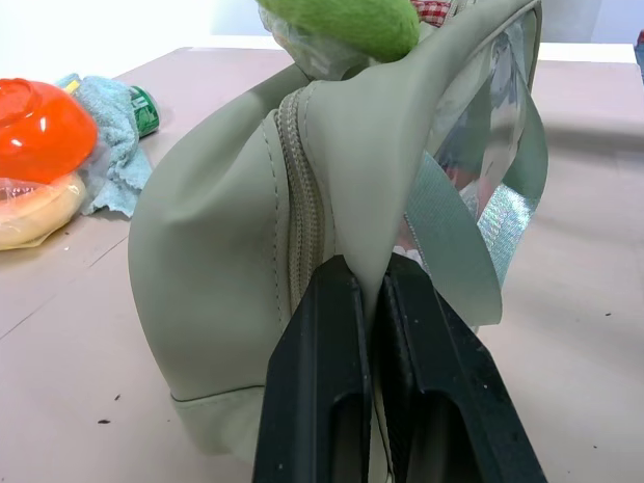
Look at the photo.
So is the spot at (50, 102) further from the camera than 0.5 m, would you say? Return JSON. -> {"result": false}
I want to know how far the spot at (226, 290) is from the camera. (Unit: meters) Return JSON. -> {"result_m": 0.102}
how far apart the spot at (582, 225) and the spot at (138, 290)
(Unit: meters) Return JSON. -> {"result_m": 0.296}
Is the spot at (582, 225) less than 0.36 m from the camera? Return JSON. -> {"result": true}
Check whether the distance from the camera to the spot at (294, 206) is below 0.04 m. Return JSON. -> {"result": false}
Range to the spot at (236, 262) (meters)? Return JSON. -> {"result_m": 0.100}
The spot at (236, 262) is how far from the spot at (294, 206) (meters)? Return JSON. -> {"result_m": 0.020}
